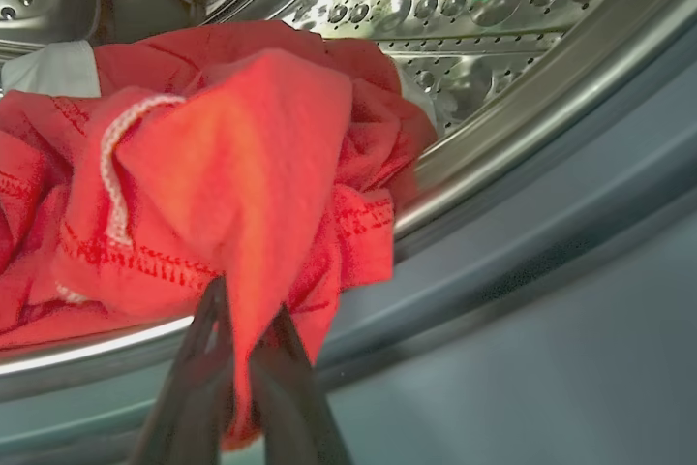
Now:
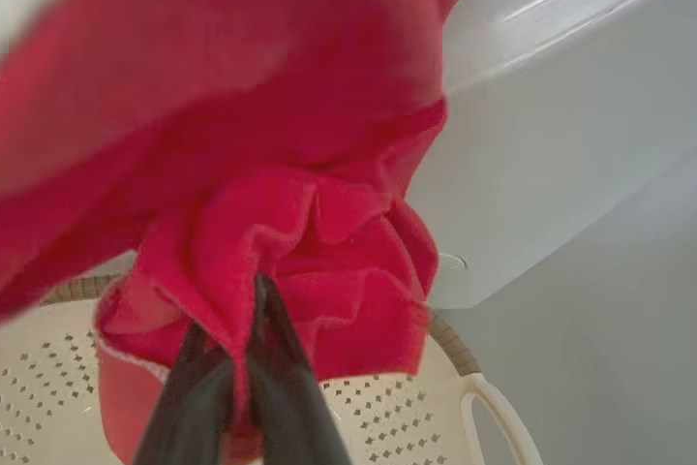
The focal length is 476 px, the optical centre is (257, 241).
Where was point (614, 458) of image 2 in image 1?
out of view
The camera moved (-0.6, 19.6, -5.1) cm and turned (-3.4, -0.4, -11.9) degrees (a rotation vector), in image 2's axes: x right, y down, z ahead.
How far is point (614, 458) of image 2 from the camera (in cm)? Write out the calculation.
Same point in image 1: out of view, so can't triangulate
Estimated depth ≈ 43.6 cm
